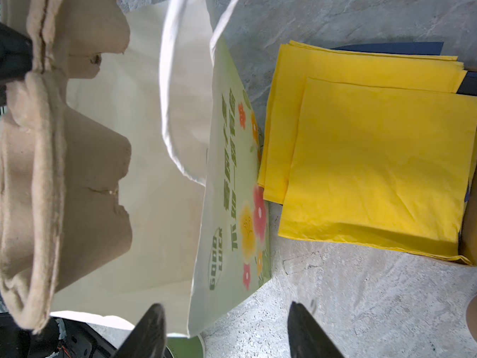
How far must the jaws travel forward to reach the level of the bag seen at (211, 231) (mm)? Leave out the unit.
54

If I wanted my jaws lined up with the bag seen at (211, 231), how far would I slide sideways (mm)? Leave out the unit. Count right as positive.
-6

